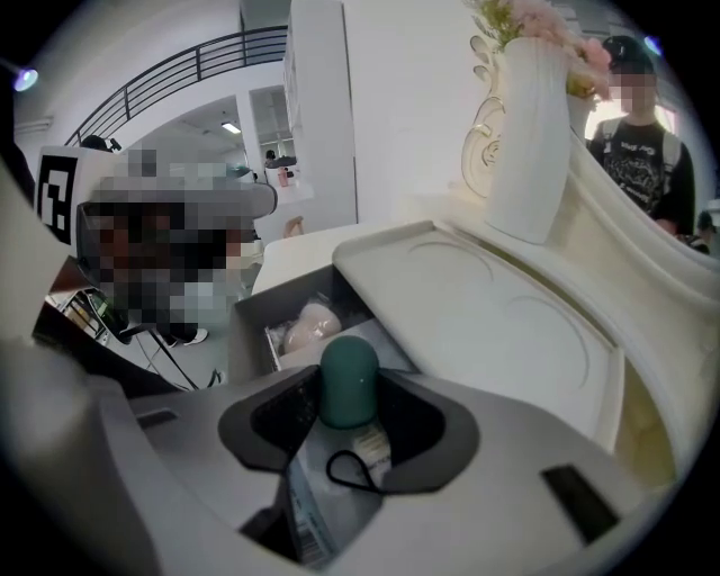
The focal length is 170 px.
depth of the open drawer at (250, 333)
I need it in cm. 13.8 cm.
Give an estimate of the distance between point (369, 358) and the green-capped makeup at (349, 380). I need it in cm. 1.9 cm.
I want to know how far point (361, 226) is from the camera. I need it in cm. 42.7 cm.
Find the depth of the green-capped makeup at (349, 380). I need it in cm. 9.4 cm.
i need the depth for point (369, 358)
I need it in cm. 10.2 cm.
How do point (504, 356) and point (297, 332) compare, which is closer to the camera? Point (504, 356).
